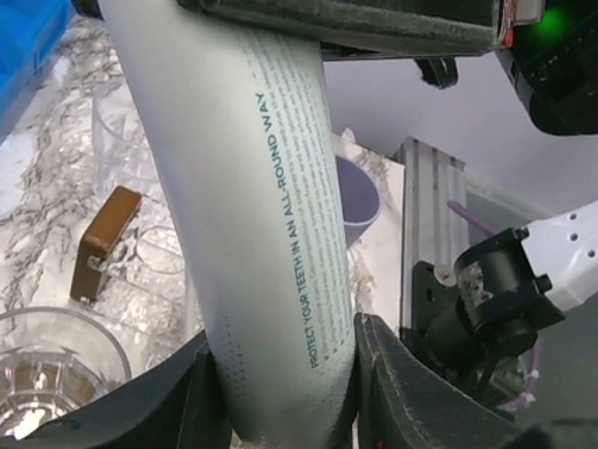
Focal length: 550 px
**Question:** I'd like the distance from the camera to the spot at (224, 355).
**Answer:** Close to 11.0 cm.

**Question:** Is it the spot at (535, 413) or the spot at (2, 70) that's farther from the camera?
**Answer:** My answer is the spot at (535, 413).

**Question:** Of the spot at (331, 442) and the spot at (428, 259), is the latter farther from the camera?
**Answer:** yep

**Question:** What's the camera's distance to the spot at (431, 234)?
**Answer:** Looks like 63.6 cm.

